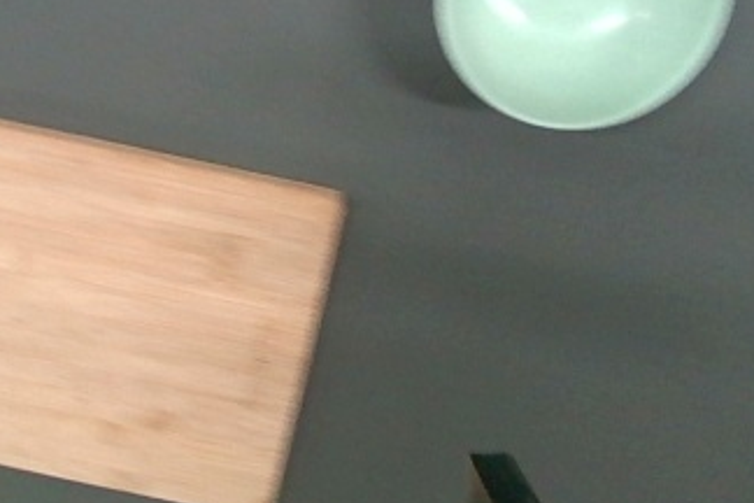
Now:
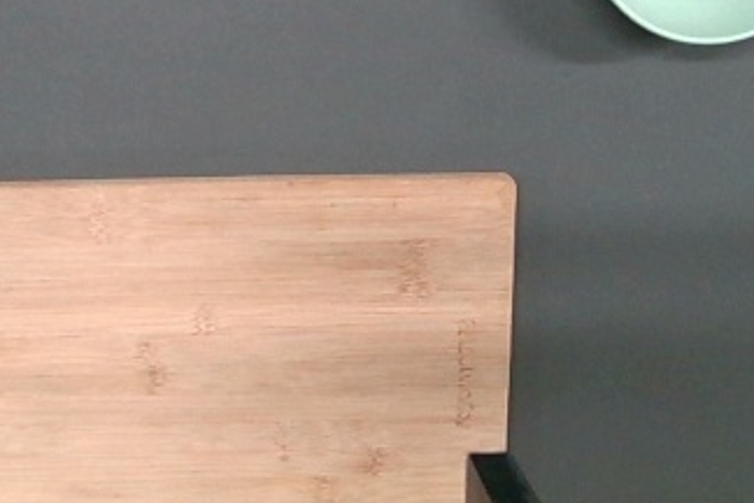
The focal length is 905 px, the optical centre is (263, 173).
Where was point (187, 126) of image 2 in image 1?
[34, 76]
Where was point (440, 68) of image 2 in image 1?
[292, 76]
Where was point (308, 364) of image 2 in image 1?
[113, 322]
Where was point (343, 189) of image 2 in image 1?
[173, 171]
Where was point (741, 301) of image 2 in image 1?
[536, 356]
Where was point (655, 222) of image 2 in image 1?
[471, 267]
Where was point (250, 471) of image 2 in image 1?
[45, 402]
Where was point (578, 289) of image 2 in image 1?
[384, 311]
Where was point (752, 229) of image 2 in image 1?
[563, 294]
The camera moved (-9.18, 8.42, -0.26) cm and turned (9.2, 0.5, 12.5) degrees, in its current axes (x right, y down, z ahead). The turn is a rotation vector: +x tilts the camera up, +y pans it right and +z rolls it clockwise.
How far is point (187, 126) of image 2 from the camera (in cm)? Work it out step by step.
Same point in image 1: (34, 76)
Lens distortion: small
Without the rotation = (34, 76) rotated by (-9.2, -0.5, -12.5) degrees = (26, 273)
Shift in x = 26 − 187 = -161 px
Pixels from centre = 26 − 263 = -237 px
Depth = (focal length × move right − pixels from centre × move ahead) / shift = (905 × (-9.18) − (-237) × (-0.26)) / (-161) = (-8307.9 − 61.62) / (-161) = -8369.52 / (-161) = 52.0 cm
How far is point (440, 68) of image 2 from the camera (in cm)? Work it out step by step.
Same point in image 1: (292, 76)
Lens distortion: small
Without the rotation = (292, 76) rotated by (-9.2, -0.5, -12.5) degrees = (278, 217)
Shift in x = 278 − 440 = -162 px
Pixels from centre = 278 − 263 = 15 px
Depth = (focal length × move right − pixels from centre × move ahead) / shift = (905 × (-9.18) − 15 × (-0.26)) / (-162) = (-8307.9 − (-3.9)) / (-162) = -8304 / (-162) = 51.3 cm
